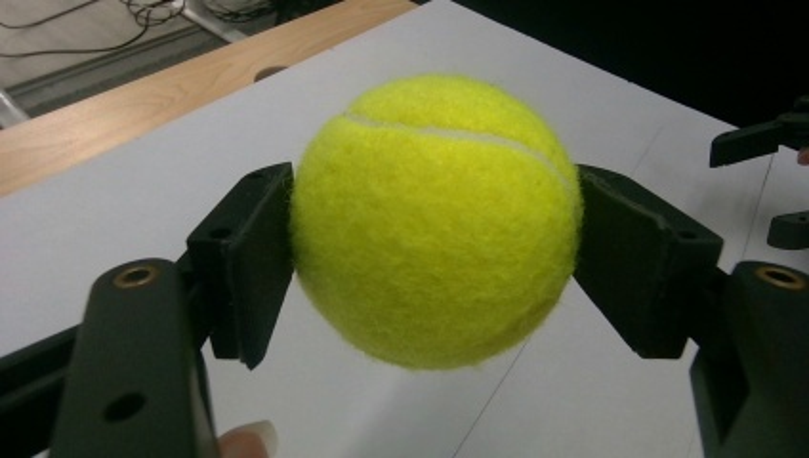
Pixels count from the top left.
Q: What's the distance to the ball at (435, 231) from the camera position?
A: It's about 8.1 cm away.
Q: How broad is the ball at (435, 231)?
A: Approximately 6.7 cm.
